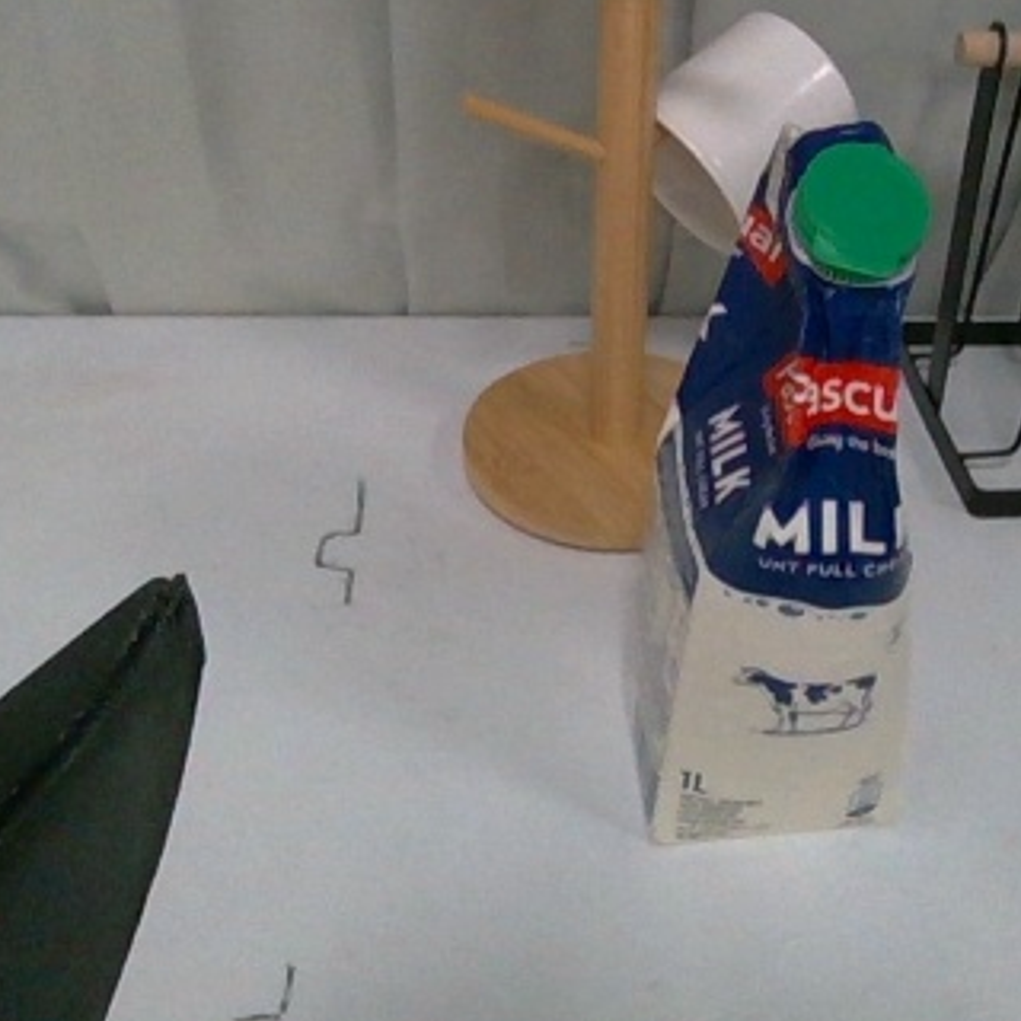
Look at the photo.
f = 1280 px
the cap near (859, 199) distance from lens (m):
0.283
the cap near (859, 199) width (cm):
2.9
